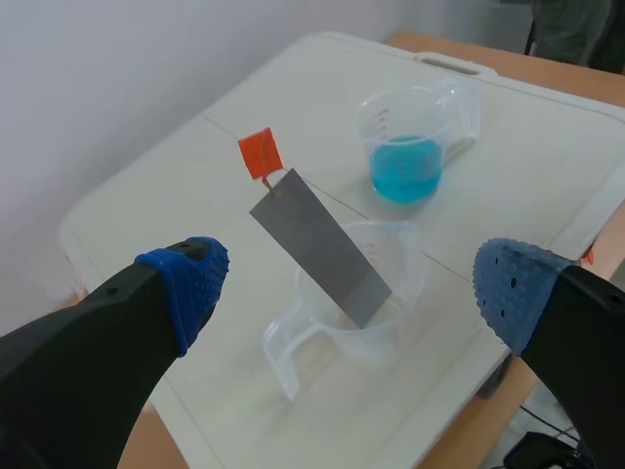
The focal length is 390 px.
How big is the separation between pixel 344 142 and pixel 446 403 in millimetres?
322

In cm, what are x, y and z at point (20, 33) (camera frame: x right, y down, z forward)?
(-40.1, -28.3, 51.8)

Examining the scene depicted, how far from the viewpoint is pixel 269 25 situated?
0.766 metres

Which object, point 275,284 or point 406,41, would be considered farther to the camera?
point 406,41

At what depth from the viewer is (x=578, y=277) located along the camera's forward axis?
82 mm

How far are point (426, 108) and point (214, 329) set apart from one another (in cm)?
30.8

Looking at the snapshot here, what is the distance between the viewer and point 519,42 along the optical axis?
5.159 ft

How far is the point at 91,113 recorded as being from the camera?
2.053ft

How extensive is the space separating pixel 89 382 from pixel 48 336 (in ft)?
0.043

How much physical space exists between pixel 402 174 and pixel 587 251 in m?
0.178

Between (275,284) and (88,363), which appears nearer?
(88,363)

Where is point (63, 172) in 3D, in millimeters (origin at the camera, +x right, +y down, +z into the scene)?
(-423, -117, 639)

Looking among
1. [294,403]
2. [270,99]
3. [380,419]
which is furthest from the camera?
[270,99]

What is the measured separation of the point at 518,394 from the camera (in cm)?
47.2

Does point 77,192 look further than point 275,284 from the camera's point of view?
Yes

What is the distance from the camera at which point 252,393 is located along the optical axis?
325mm

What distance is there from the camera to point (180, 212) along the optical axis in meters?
0.483

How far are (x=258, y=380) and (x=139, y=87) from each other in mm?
565

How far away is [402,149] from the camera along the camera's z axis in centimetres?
34.6

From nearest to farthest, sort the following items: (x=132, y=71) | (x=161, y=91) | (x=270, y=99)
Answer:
(x=270, y=99) < (x=132, y=71) < (x=161, y=91)

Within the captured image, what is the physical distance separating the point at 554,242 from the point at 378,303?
0.544 ft

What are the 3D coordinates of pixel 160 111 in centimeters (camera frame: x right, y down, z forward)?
(-28.5, -24.0, 70.3)

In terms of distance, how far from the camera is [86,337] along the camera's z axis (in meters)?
0.070
